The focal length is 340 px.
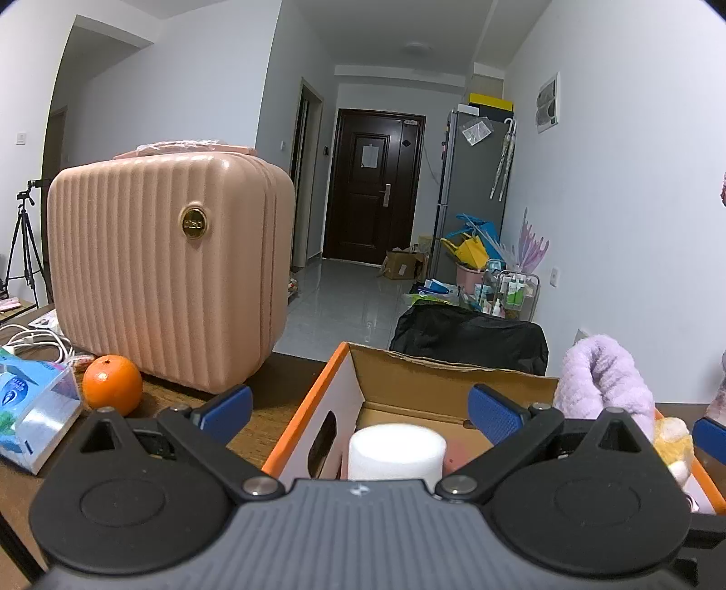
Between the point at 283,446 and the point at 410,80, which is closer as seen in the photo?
the point at 283,446

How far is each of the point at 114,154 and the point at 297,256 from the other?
233.5 centimetres

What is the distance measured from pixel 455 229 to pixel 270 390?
8.279 feet

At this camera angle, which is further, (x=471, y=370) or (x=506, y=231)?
(x=506, y=231)

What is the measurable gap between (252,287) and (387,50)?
156.65 inches

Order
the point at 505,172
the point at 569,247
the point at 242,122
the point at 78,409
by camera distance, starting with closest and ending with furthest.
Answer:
1. the point at 78,409
2. the point at 569,247
3. the point at 242,122
4. the point at 505,172

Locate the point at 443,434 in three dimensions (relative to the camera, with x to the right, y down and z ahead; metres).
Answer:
(0.080, 0.127, 0.307)

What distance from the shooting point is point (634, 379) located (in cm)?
14.2

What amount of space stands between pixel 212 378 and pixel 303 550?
0.285m

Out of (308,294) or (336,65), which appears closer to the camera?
(308,294)

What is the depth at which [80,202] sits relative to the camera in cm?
25.5

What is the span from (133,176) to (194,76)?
283.7 cm

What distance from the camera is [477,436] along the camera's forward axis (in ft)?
1.002

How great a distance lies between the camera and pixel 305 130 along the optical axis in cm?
346.0

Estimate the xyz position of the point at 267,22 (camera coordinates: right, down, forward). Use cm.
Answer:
(-74.6, -222.2, 192.3)

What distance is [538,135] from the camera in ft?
5.952

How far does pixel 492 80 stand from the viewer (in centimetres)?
274.0

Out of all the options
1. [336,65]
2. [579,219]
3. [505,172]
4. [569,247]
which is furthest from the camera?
[336,65]

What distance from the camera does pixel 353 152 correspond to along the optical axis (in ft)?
13.879

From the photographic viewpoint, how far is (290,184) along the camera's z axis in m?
0.345

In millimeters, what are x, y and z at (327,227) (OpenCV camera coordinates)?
(-466, -1046, 4587)

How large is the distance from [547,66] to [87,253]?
2450mm

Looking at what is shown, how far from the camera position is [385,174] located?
4.267 meters
